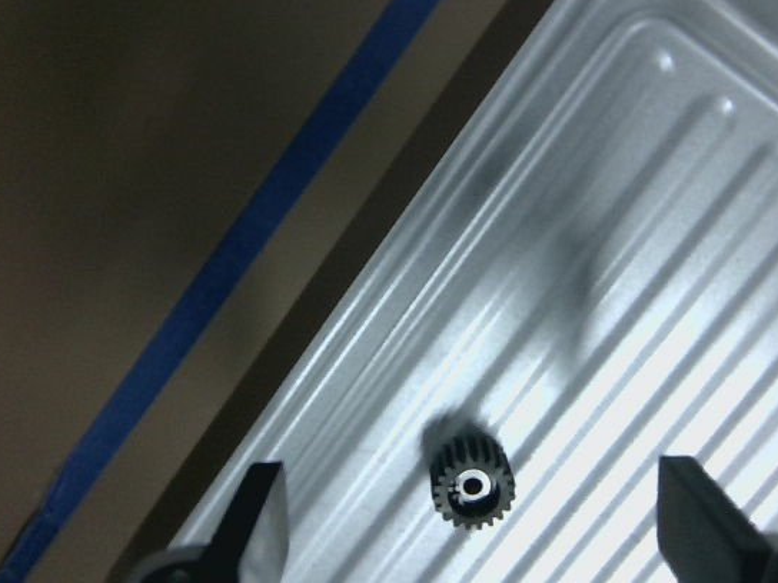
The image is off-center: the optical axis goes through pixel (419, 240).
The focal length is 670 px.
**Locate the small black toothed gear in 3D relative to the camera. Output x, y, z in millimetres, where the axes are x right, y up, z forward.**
(13, -59, 166)

